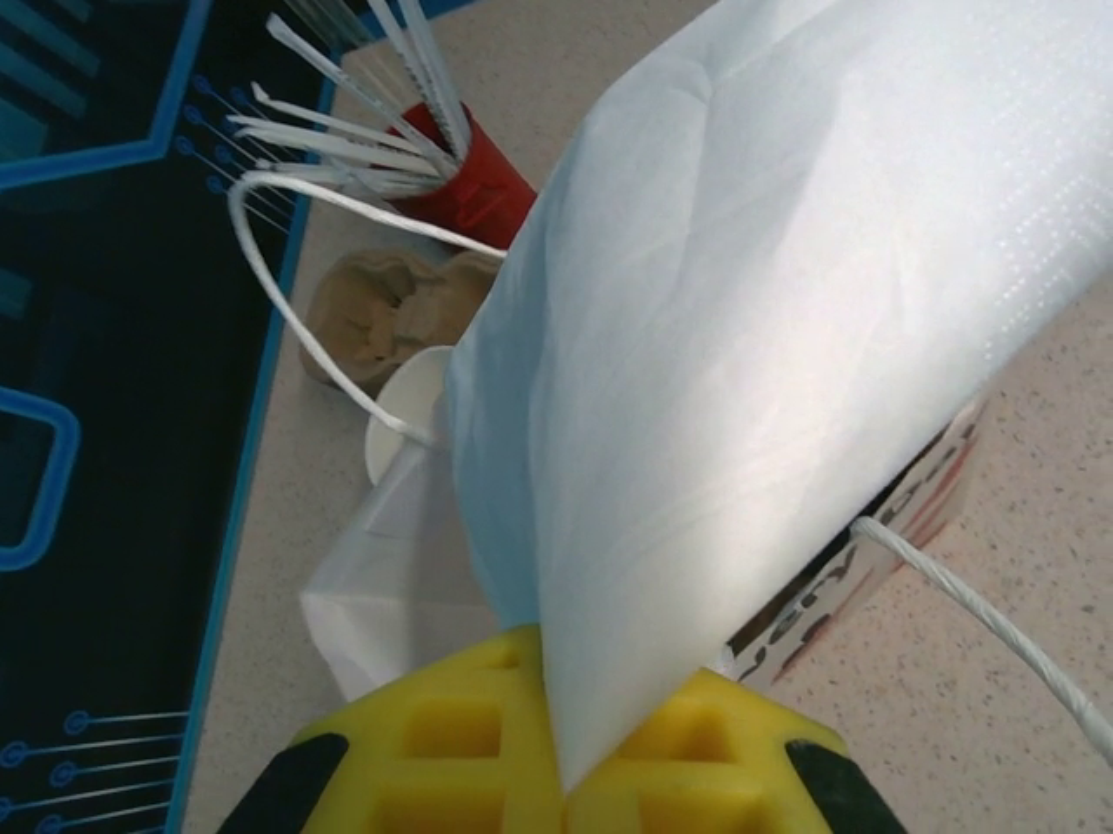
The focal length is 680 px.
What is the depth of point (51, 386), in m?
0.535
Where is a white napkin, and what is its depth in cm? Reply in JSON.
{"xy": [821, 212], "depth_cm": 7.3}
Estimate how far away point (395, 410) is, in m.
0.369
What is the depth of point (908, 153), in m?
0.075
